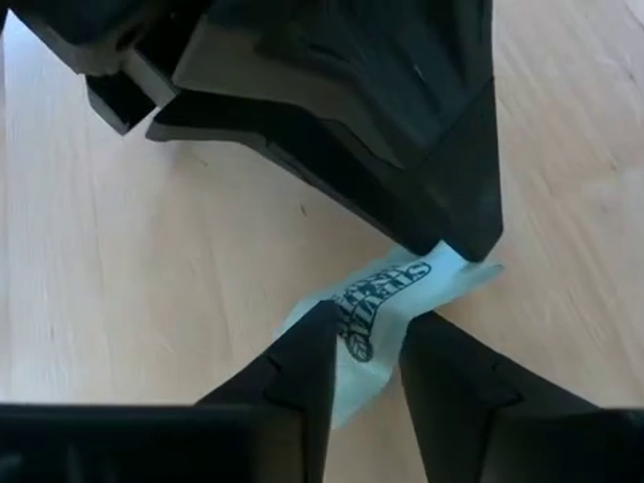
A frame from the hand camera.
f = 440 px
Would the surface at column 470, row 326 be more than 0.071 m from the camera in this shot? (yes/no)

yes

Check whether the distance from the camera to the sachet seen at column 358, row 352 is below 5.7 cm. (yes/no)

no

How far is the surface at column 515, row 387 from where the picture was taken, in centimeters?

6.3 cm

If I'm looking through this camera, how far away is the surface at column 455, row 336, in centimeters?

8.3 cm

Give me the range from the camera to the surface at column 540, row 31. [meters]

0.132 m

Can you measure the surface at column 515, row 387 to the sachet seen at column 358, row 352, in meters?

0.057 m

